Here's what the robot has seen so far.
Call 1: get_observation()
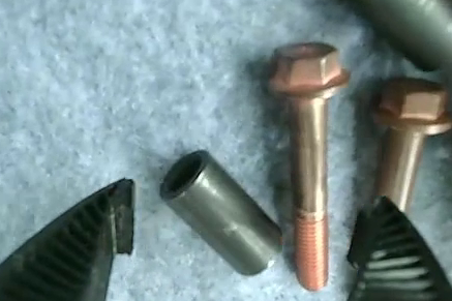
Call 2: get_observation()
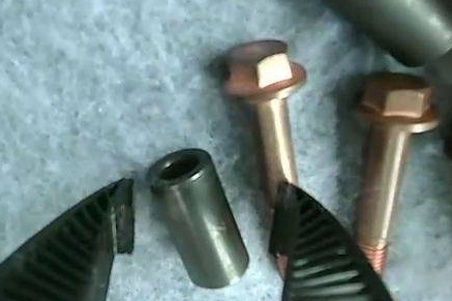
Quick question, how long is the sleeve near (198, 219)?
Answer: 1.4 inches
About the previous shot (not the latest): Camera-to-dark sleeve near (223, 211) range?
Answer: 4.8 inches
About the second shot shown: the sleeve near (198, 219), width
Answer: 0.6 inches
